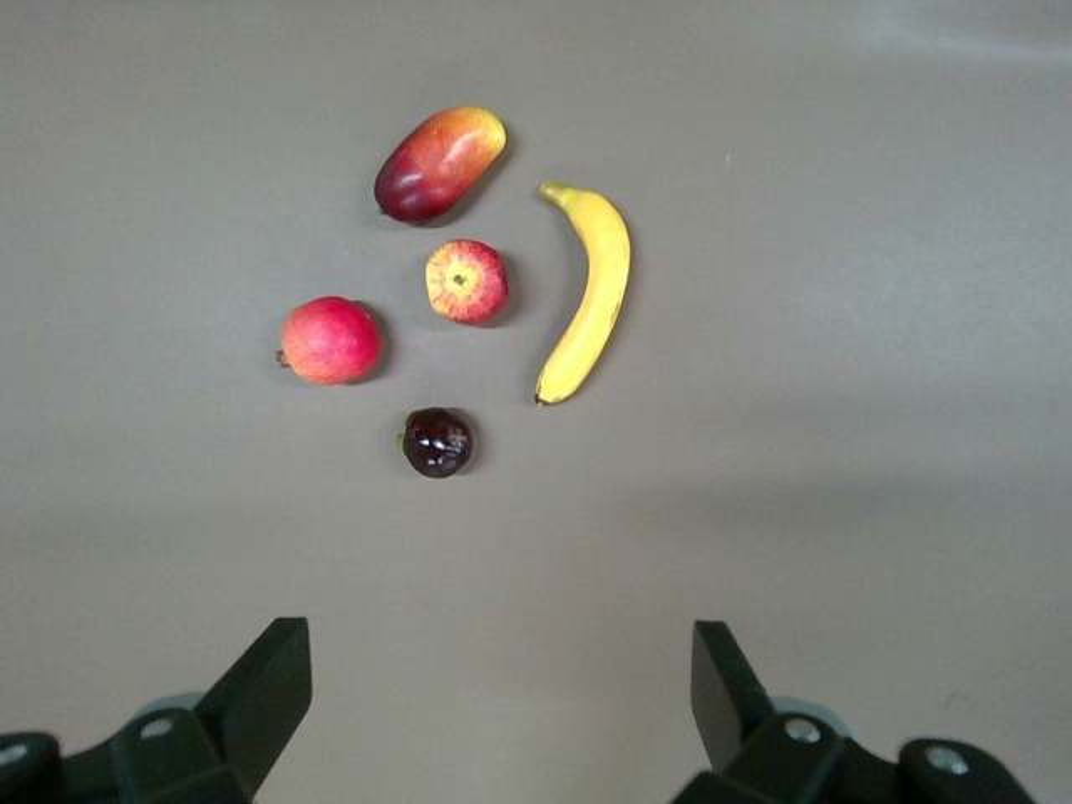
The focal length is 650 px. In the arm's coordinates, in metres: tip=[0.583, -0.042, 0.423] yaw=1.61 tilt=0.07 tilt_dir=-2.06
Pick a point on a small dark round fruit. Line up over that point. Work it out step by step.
Small dark round fruit: pixel (438, 439)
Going straight down, the gripper lands at: (561, 453)
Offset right in the image ≈ -0.101 m
Offset up in the image ≈ 0.019 m
Image right, in the arm's axes = (cos(yaw), sin(yaw)) = (cos(1.61), sin(1.61)) = (-0.039, 0.999)
Image up, in the arm's axes = (-sin(yaw), cos(yaw)) = (-0.999, -0.039)
Move = offset right × image right + offset up × image up = -0.101 × (-0.039, 0.999) + 0.019 × (-0.999, -0.039) = (-0.015, -0.102) m
Goal = tip + move = (0.583, -0.042) + (-0.015, -0.102) = (0.568, -0.144) m
Distance to move = √((-0.015)² + (-0.102)²) = 0.103 m
Lined up to begin with (within 0.02 m)? 0.103 ≥ 0.02, so no
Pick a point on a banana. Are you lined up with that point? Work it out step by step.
Banana: pixel (600, 230)
Going straight down, the gripper lands at: (561, 453)
Offset right in the image ≈ 0.036 m
Offset up in the image ≈ 0.190 m
Image right, in the arm's axes = (cos(yaw), sin(yaw)) = (cos(1.61), sin(1.61)) = (-0.039, 0.999)
Image up, in the arm's axes = (-sin(yaw), cos(yaw)) = (-0.999, -0.039)
Move = offset right × image right + offset up × image up = 0.036 × (-0.039, 0.999) + 0.190 × (-0.999, -0.039) = (-0.191, 0.029) m
Goal = tip + move = (0.583, -0.042) + (-0.191, 0.029) = (0.392, -0.013) m
Distance to move = √((-0.191)² + 0.029²) = 0.193 m
Lined up (within 0.02 m)? 0.193 ≥ 0.02, so no
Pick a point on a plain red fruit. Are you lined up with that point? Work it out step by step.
Plain red fruit: pixel (329, 334)
Going straight down, the gripper lands at: (561, 453)
Offset right in the image ≈ -0.185 m
Offset up in the image ≈ 0.107 m
Image right, in the arm's axes = (cos(yaw), sin(yaw)) = (cos(1.61), sin(1.61)) = (-0.039, 0.999)
Image up, in the arm's axes = (-sin(yaw), cos(yaw)) = (-0.999, -0.039)
Move = offset right × image right + offset up × image up = -0.185 × (-0.039, 0.999) + 0.107 × (-0.999, -0.039) = (-0.100, -0.189) m
Goal = tip + move = (0.583, -0.042) + (-0.100, -0.189) = (0.483, -0.231) m
Distance to move = √((-0.100)² + (-0.189)²) = 0.214 m
Lined up (within 0.02 m)? 0.214 ≥ 0.02, so no
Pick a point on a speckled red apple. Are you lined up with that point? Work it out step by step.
Speckled red apple: pixel (463, 272)
Going straight down, the gripper lands at: (561, 453)
Offset right in the image ≈ -0.073 m
Offset up in the image ≈ 0.154 m
Image right, in the arm's axes = (cos(yaw), sin(yaw)) = (cos(1.61), sin(1.61)) = (-0.039, 0.999)
Image up, in the arm's axes = (-sin(yaw), cos(yaw)) = (-0.999, -0.039)
Move = offset right × image right + offset up × image up = -0.073 × (-0.039, 0.999) + 0.154 × (-0.999, -0.039) = (-0.151, -0.079) m
Goal = tip + move = (0.583, -0.042) + (-0.151, -0.079) = (0.432, -0.121) m
Distance to move = √((-0.151)² + (-0.079)²) = 0.170 m
Lined up (within 0.02 m)? 0.170 ≥ 0.02, so no
